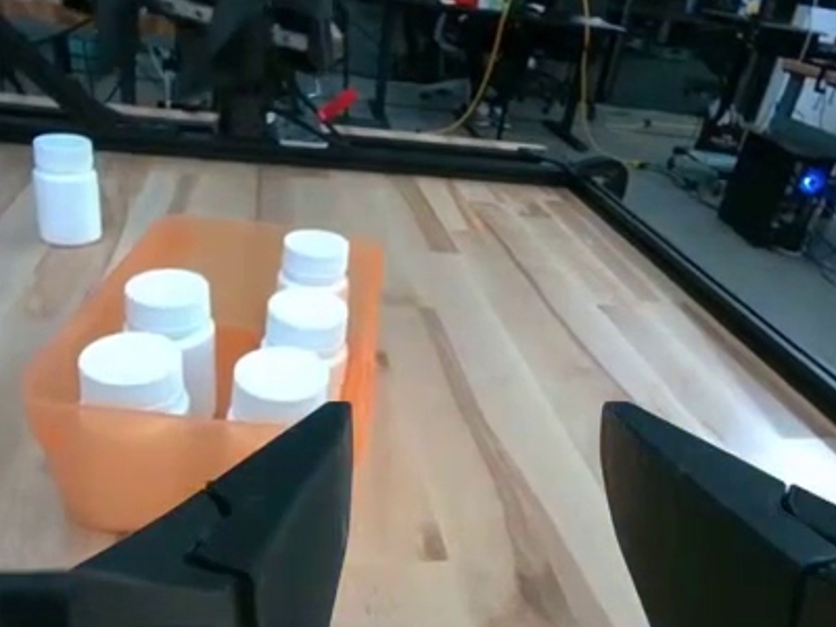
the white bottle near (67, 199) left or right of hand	left
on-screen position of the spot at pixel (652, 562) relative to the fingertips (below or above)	below
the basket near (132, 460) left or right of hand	left
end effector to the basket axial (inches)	4
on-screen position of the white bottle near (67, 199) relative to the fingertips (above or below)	above
